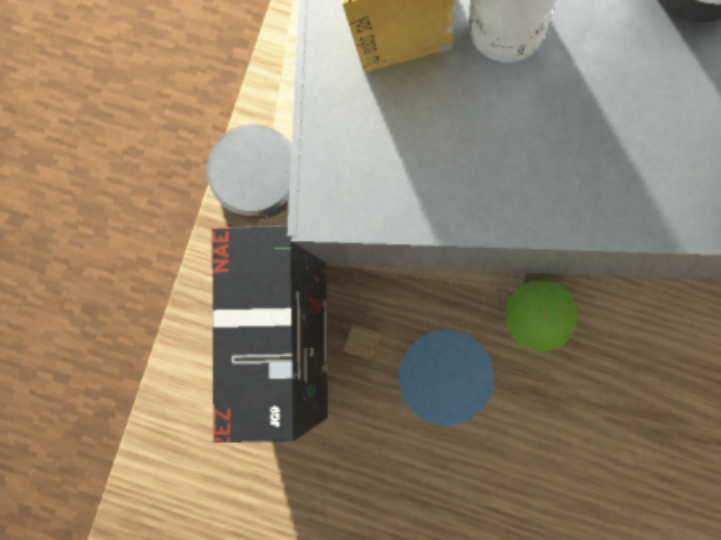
- What's the distance from my viewpoint to the coaster located at (446, 377)?
a) 10.9 inches b) 36.8 inches c) 67.7 inches d) 20.0 inches
- b
- In terms of depth, which comes first from the camera: the spot at (219, 405) or the cube located at (362, 341)?
a) the cube located at (362, 341) b) the spot at (219, 405)
- b
- Need depth of the spot at (446, 420) from the camera.
a) 114.6 inches b) 64.9 inches c) 36.7 inches
- c
- Camera distance of the spot at (507, 312)?
a) 58.3 inches b) 35.4 inches
- b
